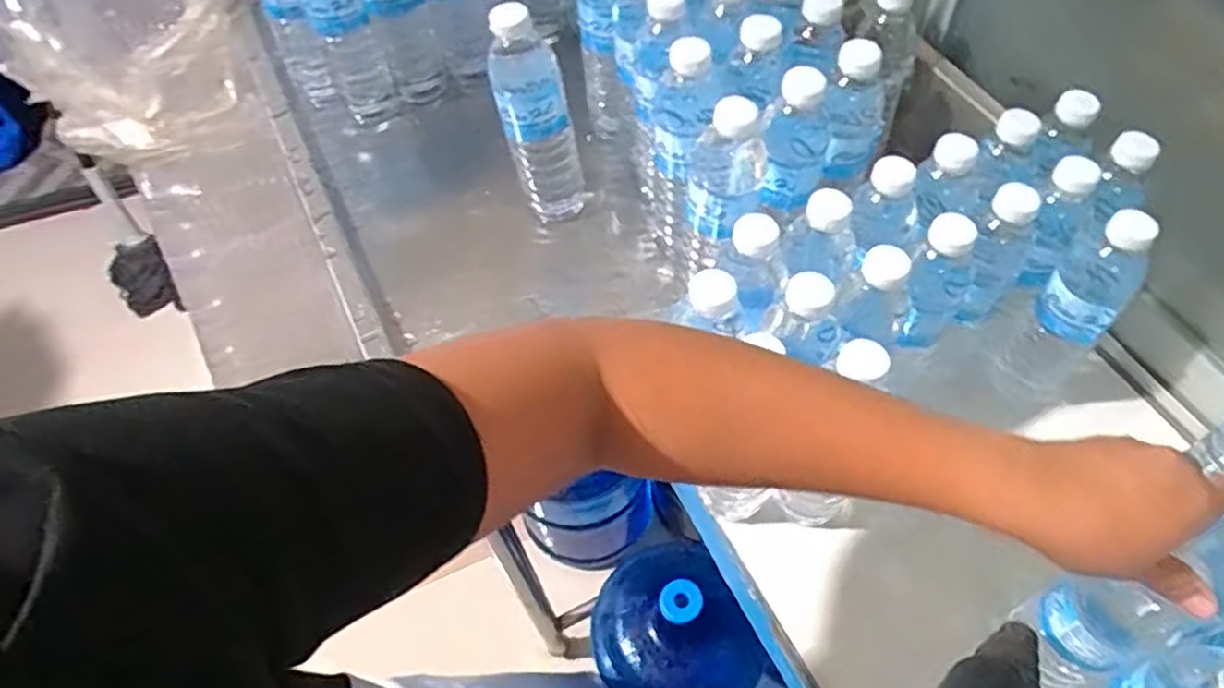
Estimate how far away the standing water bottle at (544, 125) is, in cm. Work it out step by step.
Opposite edges: (503, 2), (562, 222)
Real span ≈ 21.0 cm
Span in pixels = √((562 - 503)² + (222 - 2)²) = 228 px
Focal length ≈ 730 px
Distance = focal length · real span / span in pixels = 730 · 21.0 / 228 = 67.2 cm
